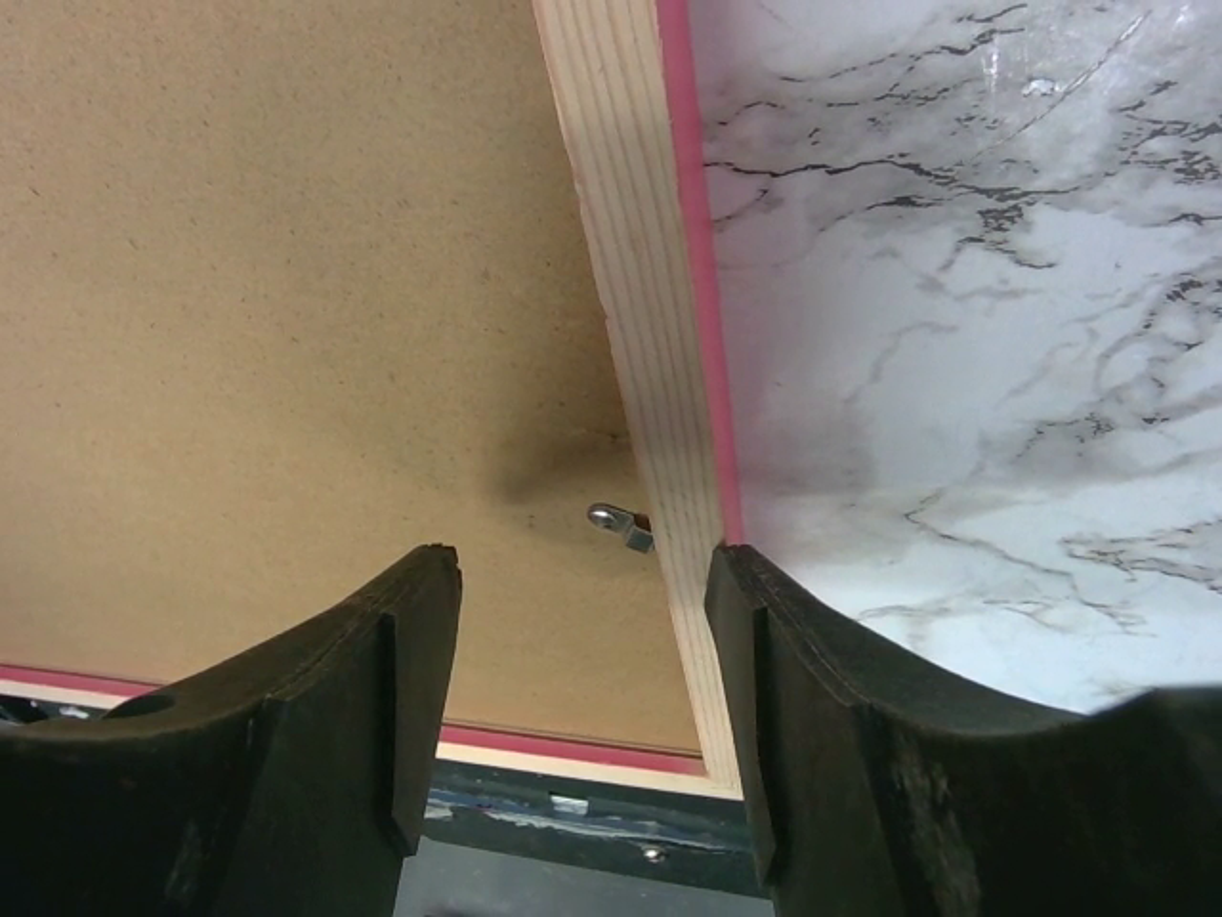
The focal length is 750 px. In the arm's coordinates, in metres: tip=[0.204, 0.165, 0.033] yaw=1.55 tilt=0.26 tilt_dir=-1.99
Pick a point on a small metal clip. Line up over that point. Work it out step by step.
Small metal clip: at (608, 516)
Going straight down, the gripper lands at: (604, 505)
Gap right in the image ≈ 0.001 m
Gap up in the image ≈ -0.003 m
Image right, in the arm's axes = (cos(yaw), sin(yaw)) = (cos(1.55), sin(1.55)) = (0.021, 1.000)
Image up, in the arm's axes = (-sin(yaw), cos(yaw)) = (-1.000, 0.021)
Move = gap right * image right + gap up * image up = 0.001 * (0.021, 1.000) + (-0.003) * (-1.000, 0.021) = (0.003, 0.001) m
Target = tip + move = (0.204, 0.165) + (0.003, 0.001) = (0.207, 0.166) m
Length of the move = sqrt(0.003^2 + 0.001^2) = 0.003 m
Already lined up (within 0.02 m)? 0.003 < 0.02, so yes
